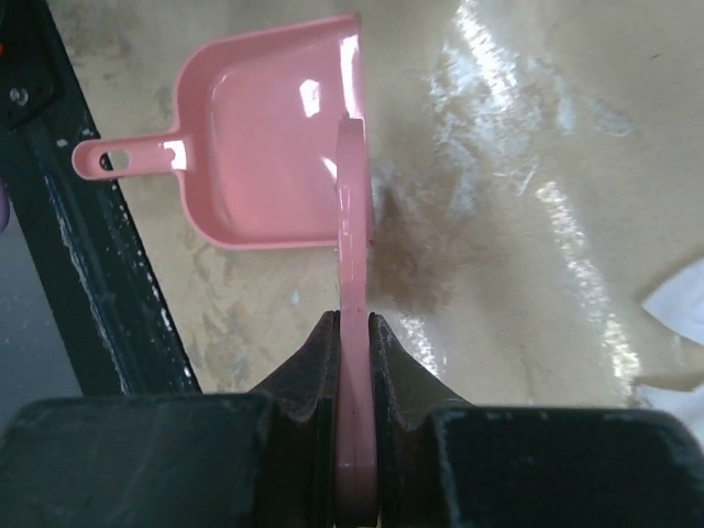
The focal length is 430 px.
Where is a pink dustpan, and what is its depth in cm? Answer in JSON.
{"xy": [262, 98], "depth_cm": 30.1}
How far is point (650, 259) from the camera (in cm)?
23.4
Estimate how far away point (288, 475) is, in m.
0.045
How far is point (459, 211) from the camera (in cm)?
26.5
